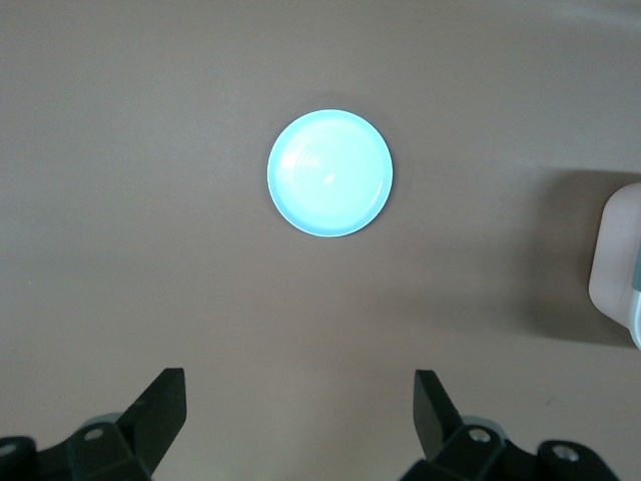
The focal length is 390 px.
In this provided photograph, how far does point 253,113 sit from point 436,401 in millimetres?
545

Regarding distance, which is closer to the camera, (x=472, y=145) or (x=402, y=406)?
(x=472, y=145)

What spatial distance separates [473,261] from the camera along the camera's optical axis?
1.936 feet

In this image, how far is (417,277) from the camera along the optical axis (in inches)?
23.63

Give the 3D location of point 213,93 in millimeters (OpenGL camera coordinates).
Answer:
(-167, 230, -588)

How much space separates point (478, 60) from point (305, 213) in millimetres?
332

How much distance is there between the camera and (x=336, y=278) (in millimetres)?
611

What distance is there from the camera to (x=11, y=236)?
646mm

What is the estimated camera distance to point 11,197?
637 mm

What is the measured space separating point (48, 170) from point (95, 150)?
0.293 ft

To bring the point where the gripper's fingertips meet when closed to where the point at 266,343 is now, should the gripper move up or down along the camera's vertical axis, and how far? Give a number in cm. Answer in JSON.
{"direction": "down", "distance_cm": 9.9}

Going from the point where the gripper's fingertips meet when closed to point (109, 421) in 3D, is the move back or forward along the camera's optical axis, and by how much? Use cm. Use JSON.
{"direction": "back", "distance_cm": 5.3}

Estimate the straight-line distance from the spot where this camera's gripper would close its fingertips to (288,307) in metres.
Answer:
0.463

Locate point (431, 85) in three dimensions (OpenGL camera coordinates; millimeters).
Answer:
(156, 231, -561)

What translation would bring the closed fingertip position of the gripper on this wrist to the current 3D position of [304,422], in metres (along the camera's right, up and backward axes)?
(-0.021, -0.236, -0.484)

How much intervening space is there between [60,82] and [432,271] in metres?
0.651

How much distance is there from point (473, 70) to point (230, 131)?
0.367 metres

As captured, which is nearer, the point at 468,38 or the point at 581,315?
the point at 468,38

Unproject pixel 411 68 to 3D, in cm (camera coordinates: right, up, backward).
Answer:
(12.7, 25.5, -56.0)

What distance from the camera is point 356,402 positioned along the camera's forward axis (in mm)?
636

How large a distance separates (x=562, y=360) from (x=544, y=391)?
2.25 inches

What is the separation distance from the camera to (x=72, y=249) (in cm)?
64.1

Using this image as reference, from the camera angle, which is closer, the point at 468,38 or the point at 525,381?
the point at 468,38

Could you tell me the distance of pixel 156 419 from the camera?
0.412ft

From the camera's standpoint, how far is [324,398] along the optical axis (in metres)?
0.640
